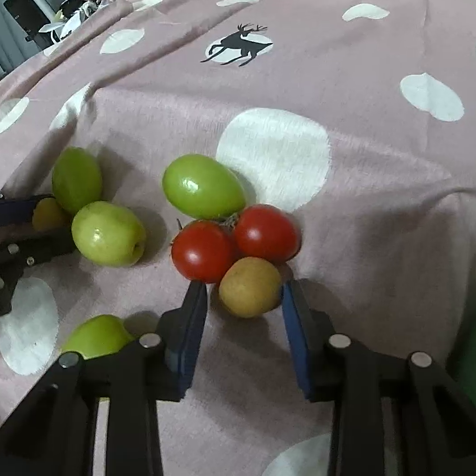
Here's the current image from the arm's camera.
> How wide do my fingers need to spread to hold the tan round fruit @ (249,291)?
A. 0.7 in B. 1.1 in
B.
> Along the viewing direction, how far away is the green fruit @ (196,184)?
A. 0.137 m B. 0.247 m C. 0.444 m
A.
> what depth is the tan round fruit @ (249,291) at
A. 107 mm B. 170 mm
A.
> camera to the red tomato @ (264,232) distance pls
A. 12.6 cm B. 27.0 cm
A.
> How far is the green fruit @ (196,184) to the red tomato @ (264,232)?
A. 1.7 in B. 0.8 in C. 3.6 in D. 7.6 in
A.
